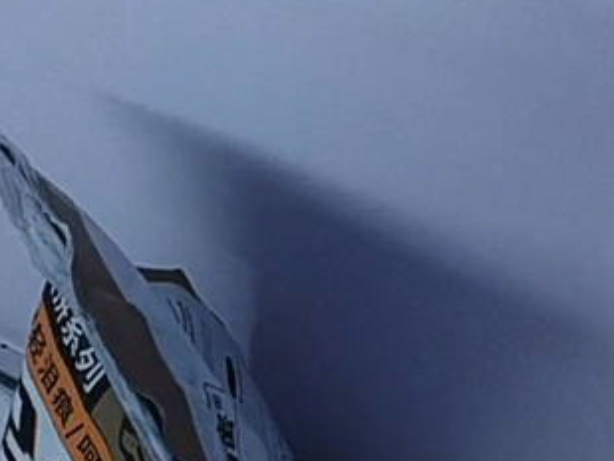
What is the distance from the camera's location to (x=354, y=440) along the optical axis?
392 mm

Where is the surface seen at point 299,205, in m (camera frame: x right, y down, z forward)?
(-0.003, -0.010, 0.289)

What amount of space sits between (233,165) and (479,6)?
0.13 m

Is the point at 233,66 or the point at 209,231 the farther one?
the point at 209,231

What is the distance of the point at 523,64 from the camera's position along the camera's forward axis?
0.699 feet

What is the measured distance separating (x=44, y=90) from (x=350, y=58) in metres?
0.15

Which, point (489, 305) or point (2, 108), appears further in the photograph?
point (2, 108)

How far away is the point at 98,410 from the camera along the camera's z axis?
0.18 metres

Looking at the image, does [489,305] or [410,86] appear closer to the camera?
[410,86]

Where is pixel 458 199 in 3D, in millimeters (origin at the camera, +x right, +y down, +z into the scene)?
(57, -12, 257)

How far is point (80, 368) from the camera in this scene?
188mm

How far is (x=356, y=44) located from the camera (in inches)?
9.10

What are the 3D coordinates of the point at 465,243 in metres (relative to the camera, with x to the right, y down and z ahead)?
(0.064, 0.005, 0.269)

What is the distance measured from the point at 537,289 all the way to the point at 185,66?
0.17m

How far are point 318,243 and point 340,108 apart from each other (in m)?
0.07

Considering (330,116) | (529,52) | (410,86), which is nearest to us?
(529,52)

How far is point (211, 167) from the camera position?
0.29 m

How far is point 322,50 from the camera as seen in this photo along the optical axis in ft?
0.78

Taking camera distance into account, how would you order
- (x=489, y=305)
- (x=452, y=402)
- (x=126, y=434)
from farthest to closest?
(x=452, y=402), (x=489, y=305), (x=126, y=434)

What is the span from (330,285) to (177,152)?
0.300 ft

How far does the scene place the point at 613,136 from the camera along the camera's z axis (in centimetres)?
21.6

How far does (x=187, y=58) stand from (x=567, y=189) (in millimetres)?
152

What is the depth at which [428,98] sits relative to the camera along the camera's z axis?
23.5cm
